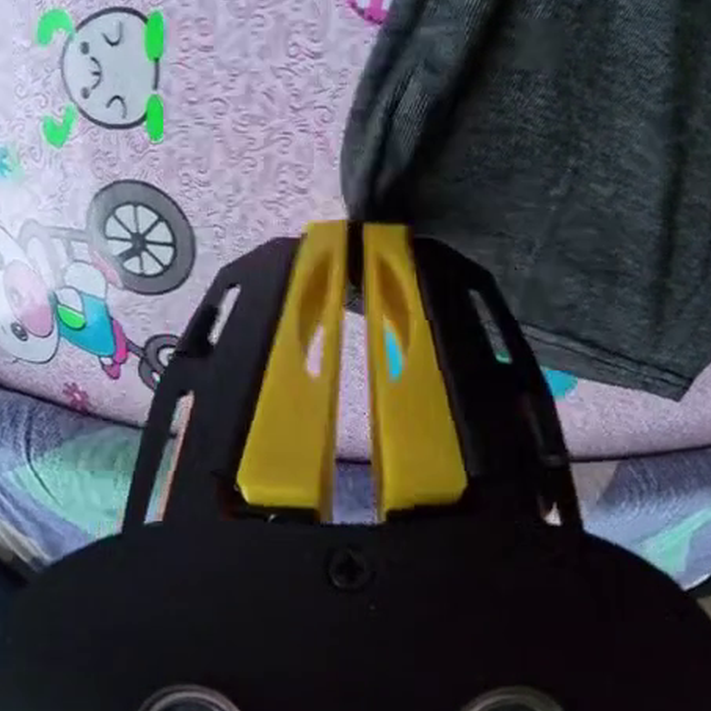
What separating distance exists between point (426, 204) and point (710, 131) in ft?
0.43

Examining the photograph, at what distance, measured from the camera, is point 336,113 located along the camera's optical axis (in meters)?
0.13

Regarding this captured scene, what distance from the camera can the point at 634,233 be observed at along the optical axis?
0.548 ft

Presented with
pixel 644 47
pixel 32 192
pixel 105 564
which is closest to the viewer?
pixel 105 564

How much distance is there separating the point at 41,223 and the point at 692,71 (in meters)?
0.29

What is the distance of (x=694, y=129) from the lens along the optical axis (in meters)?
0.13

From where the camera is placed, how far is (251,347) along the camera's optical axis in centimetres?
8.5

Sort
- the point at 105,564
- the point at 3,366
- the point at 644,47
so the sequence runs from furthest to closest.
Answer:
the point at 3,366 → the point at 644,47 → the point at 105,564

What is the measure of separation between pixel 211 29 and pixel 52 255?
0.13 m

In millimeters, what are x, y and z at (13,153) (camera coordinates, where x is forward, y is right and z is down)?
(140, -148, -74)

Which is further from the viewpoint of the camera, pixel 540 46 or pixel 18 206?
pixel 18 206

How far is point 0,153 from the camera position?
0.14m

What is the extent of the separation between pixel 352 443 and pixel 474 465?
198 mm

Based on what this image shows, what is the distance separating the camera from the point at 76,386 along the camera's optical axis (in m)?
0.24

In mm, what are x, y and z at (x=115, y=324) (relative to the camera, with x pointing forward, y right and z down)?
(201, -118, -10)

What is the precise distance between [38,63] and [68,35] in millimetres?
18

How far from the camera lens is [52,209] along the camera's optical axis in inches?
6.23

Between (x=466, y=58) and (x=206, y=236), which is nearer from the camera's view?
(x=466, y=58)

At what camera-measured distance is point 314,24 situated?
0.367 feet

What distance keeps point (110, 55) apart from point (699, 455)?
1.507 feet

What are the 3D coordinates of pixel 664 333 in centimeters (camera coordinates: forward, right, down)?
(21.1, 17.0, -0.3)

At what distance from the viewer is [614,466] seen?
0.971 ft
